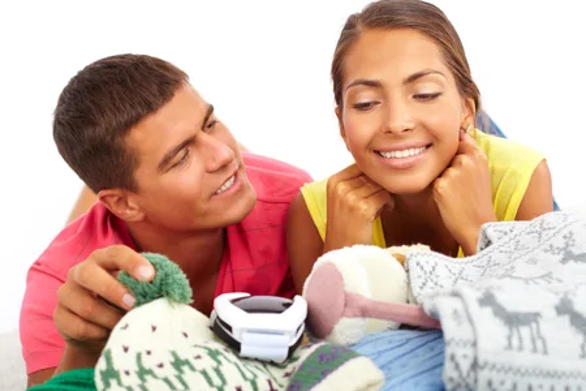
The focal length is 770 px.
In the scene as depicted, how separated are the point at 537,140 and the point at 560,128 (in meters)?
0.07

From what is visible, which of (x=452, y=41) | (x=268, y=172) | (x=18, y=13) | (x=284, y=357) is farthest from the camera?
(x=18, y=13)

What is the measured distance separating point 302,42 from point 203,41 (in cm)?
30

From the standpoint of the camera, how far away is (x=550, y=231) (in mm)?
646

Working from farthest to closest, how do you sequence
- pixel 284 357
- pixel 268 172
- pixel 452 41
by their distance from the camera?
pixel 268 172
pixel 452 41
pixel 284 357

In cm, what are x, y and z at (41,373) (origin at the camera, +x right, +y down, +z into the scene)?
(-34, 24, 104)

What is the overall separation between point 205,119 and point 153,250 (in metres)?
0.24

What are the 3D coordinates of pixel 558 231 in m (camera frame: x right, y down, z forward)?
(0.22, 0.03, 0.64)

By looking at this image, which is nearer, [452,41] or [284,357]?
[284,357]

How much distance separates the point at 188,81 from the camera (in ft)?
3.70

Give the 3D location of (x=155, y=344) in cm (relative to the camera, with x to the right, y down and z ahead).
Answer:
(-10, 11, 55)

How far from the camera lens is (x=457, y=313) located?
50 cm

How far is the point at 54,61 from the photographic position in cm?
217

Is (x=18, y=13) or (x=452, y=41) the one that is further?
(x=18, y=13)

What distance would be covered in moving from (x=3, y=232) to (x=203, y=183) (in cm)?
132

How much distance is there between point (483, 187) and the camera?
3.28ft

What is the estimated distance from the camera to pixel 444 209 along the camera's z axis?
0.98 meters

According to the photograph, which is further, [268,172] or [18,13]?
[18,13]

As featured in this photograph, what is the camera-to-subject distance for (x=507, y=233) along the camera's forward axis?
704 mm

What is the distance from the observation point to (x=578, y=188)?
7.49ft

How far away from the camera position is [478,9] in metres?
2.29

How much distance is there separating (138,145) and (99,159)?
0.07 metres

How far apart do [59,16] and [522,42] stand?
1.34 m
